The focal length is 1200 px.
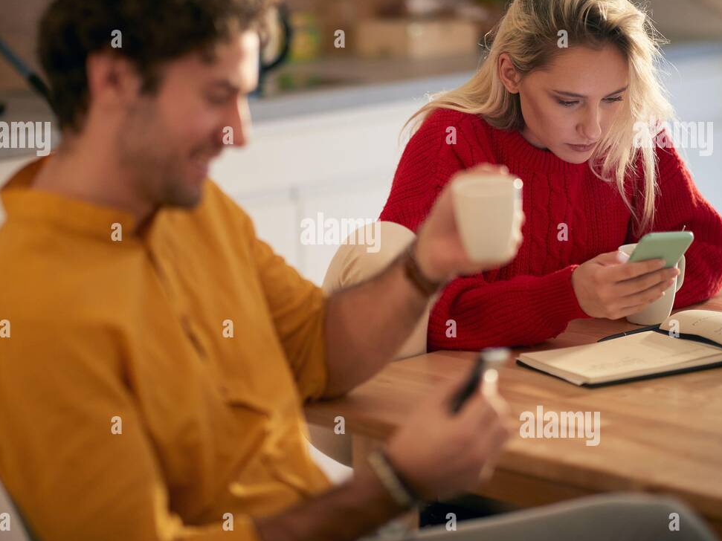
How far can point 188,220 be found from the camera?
1355 mm

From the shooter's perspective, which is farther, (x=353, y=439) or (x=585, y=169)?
(x=585, y=169)

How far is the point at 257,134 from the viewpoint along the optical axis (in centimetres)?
277

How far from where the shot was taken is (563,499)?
51.3 inches

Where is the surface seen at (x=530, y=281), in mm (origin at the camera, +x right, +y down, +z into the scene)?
(241, 15, 1709)

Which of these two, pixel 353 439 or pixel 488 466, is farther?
pixel 353 439

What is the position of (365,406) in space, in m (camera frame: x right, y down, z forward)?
(0.01, 0.16, 1.44)

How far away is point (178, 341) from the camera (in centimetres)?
118

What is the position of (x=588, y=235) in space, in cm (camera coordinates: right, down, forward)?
(37, -6, 198)

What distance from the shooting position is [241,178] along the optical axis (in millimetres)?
2745

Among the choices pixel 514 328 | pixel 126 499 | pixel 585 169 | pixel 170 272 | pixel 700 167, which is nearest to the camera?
pixel 126 499

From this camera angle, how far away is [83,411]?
1.03 m

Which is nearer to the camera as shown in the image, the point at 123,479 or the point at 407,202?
the point at 123,479

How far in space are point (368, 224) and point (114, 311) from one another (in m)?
0.62

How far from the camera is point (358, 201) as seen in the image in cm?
302

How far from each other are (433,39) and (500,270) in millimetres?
1916

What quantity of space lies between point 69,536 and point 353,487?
262 millimetres

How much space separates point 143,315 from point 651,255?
2.48ft

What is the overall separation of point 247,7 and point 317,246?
1.74 m

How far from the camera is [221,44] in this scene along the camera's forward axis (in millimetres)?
1157

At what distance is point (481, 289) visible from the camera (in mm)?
1744

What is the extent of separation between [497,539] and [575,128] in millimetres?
852

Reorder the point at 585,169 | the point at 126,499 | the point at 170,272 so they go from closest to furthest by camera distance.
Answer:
the point at 126,499 < the point at 170,272 < the point at 585,169
